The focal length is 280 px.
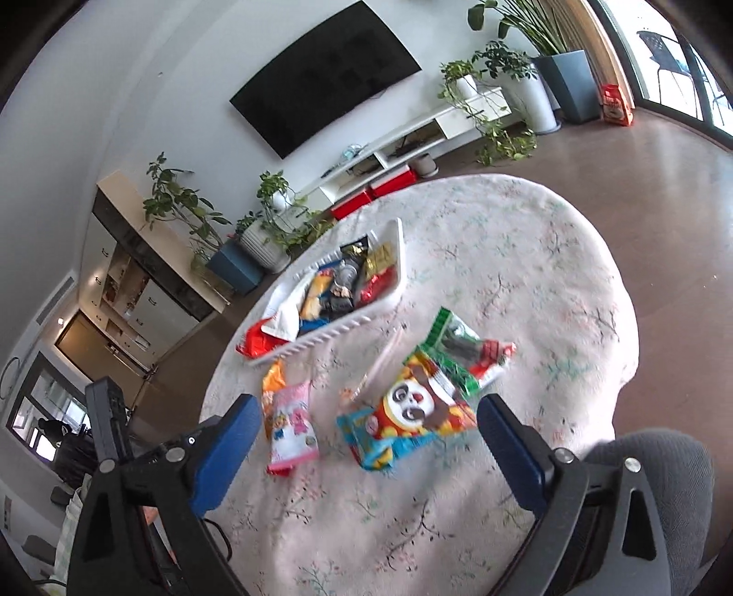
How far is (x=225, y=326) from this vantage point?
100.48 inches

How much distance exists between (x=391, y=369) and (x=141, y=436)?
3852 mm

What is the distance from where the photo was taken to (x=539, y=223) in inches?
10.15

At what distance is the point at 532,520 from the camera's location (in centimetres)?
10.3

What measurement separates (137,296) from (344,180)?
341.5cm

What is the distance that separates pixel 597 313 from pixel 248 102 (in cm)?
250.3

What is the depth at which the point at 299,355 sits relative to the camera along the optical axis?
366mm

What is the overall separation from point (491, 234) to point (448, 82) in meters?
1.787

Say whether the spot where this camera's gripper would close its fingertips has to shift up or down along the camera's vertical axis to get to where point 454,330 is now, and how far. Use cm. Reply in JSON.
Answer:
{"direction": "up", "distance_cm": 2.7}

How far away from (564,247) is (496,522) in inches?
9.41

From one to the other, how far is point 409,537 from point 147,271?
3719 mm

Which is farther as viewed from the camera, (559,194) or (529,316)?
(559,194)

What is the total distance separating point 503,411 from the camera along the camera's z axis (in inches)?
3.43

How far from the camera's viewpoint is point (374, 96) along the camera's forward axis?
1.618 metres

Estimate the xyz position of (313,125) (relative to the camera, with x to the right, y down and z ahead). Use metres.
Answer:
(-0.417, -1.490, 1.772)

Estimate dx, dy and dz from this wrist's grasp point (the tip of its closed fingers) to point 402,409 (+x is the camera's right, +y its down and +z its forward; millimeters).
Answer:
(21, 23, 45)

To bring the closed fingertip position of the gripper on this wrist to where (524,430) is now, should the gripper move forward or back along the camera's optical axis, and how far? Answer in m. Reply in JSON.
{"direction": "back", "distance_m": 0.054}

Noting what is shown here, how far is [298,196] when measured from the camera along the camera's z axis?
2013 millimetres

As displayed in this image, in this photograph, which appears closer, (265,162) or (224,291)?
(265,162)

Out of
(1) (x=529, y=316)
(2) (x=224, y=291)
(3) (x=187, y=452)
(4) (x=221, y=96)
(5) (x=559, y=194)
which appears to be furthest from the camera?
(2) (x=224, y=291)

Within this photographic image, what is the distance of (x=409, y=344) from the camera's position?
26.5 cm

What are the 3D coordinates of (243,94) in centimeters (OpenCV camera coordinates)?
(-98.1, -177.5, 153.8)

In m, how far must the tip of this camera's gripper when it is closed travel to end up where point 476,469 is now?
0.091

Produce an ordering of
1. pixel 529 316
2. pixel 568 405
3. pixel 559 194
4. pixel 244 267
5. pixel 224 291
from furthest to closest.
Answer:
pixel 224 291 > pixel 244 267 > pixel 559 194 > pixel 529 316 > pixel 568 405

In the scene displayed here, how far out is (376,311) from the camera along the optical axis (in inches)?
11.13

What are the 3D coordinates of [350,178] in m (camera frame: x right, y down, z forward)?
(-0.138, -1.142, 2.096)

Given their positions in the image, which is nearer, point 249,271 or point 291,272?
point 291,272
